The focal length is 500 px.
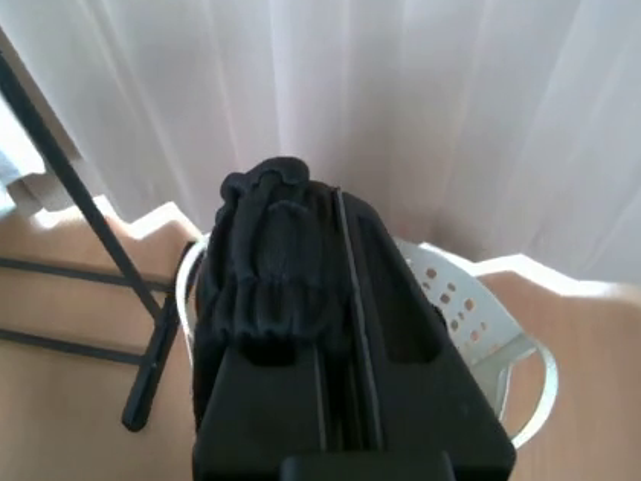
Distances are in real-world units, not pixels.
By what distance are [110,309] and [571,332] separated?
964 millimetres

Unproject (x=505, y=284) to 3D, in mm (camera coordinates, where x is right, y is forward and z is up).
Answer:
(393, 1092, -94)

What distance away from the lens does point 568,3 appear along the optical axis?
1.917 ft

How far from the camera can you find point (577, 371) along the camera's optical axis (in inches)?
38.85

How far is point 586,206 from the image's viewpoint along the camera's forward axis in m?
0.88

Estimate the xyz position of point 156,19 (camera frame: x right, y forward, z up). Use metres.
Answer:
(-0.233, 0.683, 0.314)

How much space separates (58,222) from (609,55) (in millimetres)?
1179

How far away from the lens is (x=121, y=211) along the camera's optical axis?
112.0 cm

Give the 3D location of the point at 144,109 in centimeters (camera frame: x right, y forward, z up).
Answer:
(-29.5, 81.0, 22.0)

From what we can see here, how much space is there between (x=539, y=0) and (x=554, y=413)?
712 mm

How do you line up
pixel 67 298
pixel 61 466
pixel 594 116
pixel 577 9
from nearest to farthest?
pixel 577 9
pixel 594 116
pixel 61 466
pixel 67 298

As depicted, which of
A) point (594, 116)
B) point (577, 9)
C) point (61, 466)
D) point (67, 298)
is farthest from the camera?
point (67, 298)

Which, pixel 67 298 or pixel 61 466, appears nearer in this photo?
pixel 61 466

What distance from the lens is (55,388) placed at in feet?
3.17

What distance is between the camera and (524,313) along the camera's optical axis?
41.49 inches

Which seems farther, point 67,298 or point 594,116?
point 67,298

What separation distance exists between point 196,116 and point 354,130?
27.3 centimetres

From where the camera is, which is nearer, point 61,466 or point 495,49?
point 495,49

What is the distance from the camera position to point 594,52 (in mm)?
630

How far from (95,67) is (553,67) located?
70.1cm

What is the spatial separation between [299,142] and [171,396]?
0.55 m

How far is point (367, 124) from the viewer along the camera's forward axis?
2.627ft

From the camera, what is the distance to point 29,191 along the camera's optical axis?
1.09 metres
